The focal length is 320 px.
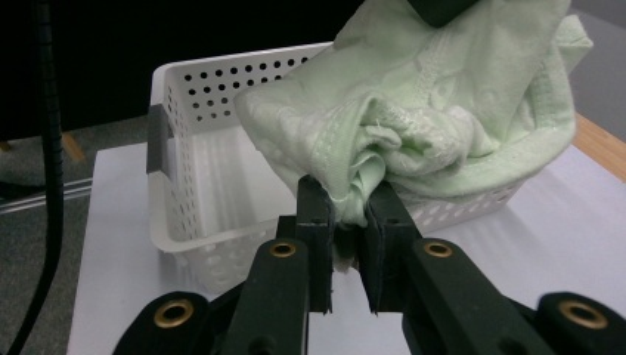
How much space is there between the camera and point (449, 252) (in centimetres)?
6.8

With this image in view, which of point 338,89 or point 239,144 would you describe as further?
point 239,144

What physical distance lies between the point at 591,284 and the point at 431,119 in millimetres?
257

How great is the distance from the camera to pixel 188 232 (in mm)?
222

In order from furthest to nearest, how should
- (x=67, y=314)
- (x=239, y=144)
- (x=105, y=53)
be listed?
(x=105, y=53) → (x=67, y=314) → (x=239, y=144)

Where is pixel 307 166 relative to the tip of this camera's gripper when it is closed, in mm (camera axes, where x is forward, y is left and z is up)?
(-21, 10, 10)

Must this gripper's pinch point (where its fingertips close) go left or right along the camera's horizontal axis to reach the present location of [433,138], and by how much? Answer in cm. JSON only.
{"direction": "right", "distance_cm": 2.3}

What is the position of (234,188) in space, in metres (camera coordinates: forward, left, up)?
(0.305, 0.074, -0.011)

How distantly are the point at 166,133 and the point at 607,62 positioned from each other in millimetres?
1509

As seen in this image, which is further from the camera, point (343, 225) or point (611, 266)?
point (611, 266)

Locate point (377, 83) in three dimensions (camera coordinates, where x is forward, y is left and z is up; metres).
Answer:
(0.117, -0.024, 0.034)

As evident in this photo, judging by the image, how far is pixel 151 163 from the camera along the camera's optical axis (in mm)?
213

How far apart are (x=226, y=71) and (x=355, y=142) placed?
0.888 feet

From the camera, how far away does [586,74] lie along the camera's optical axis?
1.203 meters

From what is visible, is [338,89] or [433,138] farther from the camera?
[338,89]

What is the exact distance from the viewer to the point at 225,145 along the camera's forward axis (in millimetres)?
344

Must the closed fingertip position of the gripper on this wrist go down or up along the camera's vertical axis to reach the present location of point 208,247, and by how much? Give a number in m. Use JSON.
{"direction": "down", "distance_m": 0.033}

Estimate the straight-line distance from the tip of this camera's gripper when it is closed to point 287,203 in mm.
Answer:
186

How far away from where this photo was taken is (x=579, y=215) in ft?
0.947

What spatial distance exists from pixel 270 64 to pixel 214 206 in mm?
154

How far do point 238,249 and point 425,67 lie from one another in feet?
0.469

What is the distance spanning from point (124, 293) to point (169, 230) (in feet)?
0.319

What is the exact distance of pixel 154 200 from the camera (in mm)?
194

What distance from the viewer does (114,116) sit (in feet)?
3.985

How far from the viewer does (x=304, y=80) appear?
0.123 metres

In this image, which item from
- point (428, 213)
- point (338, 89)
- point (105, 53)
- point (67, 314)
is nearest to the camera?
point (338, 89)

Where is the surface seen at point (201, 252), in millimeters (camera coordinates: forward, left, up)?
(182, 63, -43)
